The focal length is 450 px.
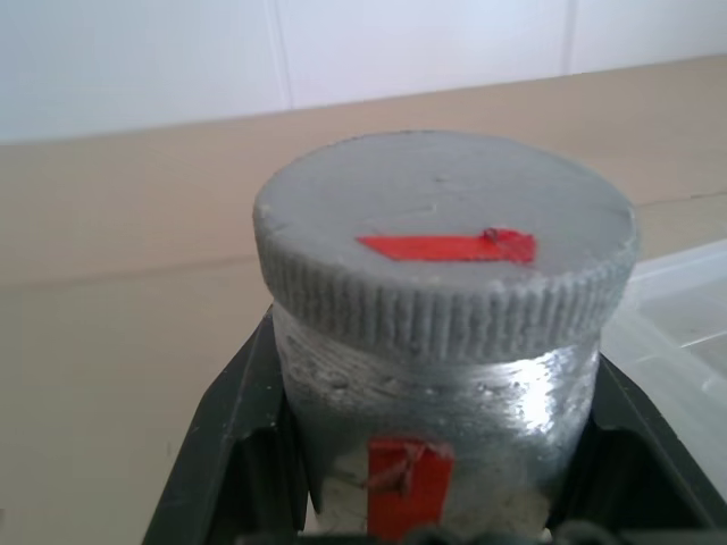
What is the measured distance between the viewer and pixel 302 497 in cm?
6.8

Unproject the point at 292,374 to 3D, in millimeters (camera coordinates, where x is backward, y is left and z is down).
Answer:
(-61, 10, 14)

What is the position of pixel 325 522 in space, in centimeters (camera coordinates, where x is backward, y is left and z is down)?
(-6.9, 0.7, 3.9)

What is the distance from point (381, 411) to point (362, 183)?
31 millimetres

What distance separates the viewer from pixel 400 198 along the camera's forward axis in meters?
0.060

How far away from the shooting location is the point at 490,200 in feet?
0.198

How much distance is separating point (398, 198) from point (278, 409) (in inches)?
1.31

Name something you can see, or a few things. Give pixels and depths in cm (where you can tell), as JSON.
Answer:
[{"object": "jar", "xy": [436, 449]}, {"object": "lid", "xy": [443, 243], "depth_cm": 5.4}]

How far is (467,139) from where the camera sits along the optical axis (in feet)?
0.244

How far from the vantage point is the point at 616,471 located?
0.061 m

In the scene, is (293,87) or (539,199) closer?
(539,199)

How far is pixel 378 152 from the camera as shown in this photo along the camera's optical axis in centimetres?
7.1

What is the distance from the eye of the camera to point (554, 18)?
2.064 feet

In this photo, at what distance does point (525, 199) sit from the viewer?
61mm

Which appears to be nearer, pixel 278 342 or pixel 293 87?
pixel 278 342

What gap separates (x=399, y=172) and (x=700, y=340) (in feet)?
0.584

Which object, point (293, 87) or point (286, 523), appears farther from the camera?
point (293, 87)
